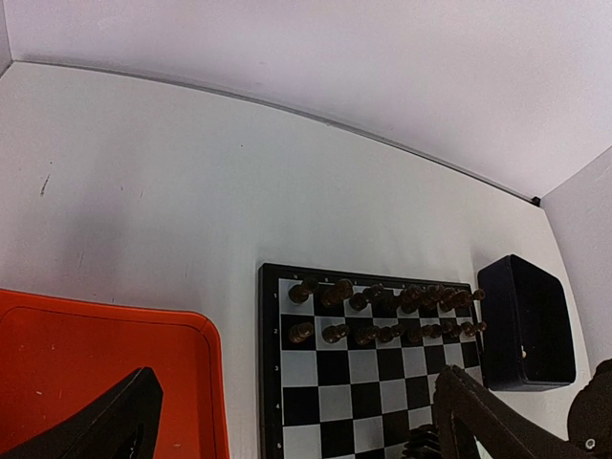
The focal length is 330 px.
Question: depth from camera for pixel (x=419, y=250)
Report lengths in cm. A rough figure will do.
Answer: 40 cm

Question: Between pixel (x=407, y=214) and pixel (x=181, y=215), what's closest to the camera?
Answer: pixel (x=181, y=215)

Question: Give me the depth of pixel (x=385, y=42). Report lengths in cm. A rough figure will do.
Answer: 37 cm

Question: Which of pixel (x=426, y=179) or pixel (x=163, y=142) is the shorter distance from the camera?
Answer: pixel (x=163, y=142)

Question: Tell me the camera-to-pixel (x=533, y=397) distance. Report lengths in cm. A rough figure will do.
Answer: 36 cm

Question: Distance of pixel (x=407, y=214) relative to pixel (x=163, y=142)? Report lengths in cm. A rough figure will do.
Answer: 32 cm

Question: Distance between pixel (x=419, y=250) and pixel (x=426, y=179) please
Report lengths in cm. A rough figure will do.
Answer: 14 cm

